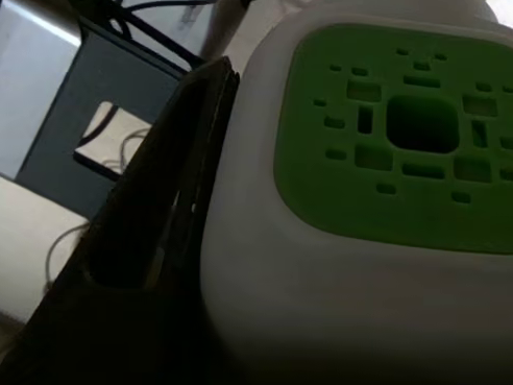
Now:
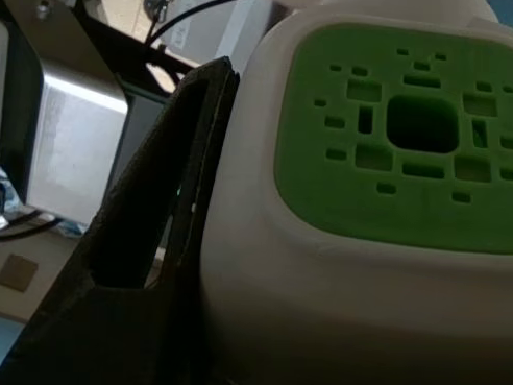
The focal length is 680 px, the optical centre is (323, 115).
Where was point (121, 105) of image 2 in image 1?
[75, 39]
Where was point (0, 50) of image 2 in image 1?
out of view
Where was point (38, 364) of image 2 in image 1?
on the gripper
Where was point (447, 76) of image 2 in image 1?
on the gripper
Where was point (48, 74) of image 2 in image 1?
out of view
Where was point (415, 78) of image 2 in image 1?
on the gripper
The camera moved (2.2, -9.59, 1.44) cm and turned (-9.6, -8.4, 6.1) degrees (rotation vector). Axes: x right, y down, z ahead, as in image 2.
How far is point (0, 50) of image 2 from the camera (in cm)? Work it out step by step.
Same point in image 1: out of view, so can't triangulate
Depth by eye: about 38.7 cm
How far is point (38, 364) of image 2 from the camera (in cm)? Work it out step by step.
Same point in image 1: it moves with the camera, so can't triangulate
Depth by eye: about 6.9 cm
